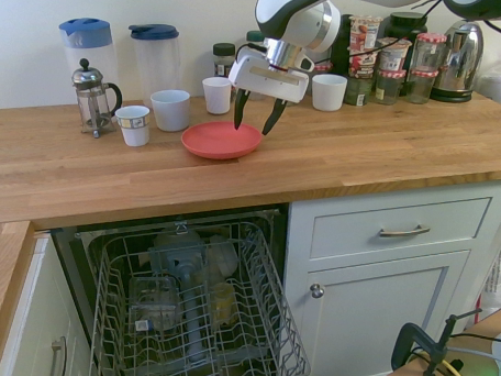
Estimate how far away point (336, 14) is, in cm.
84.9
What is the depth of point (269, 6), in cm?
79.7
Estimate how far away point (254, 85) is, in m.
0.987
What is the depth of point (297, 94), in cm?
104.7
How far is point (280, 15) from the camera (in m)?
0.789
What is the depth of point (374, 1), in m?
0.709
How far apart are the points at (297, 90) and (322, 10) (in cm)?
22.6
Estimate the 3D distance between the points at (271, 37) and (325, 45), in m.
0.118
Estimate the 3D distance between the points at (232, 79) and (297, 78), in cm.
16.7
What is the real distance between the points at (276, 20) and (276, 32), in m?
0.024
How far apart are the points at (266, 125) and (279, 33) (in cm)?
28.7
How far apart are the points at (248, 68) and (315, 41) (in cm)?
16.7
